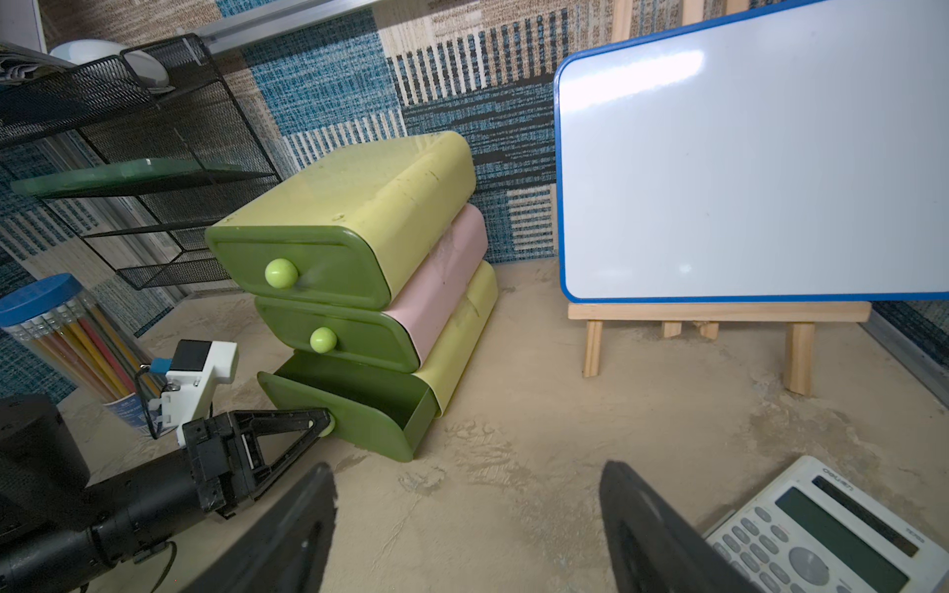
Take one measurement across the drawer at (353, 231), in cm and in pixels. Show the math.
Actual span ≈ 25.7 cm
Edges: (254, 293), (471, 159)
Apparent span = √((471 - 254)² + (293 - 159)²) = 255 px
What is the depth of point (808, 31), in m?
0.24
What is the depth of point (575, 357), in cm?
39.8
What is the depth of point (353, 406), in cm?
31.4
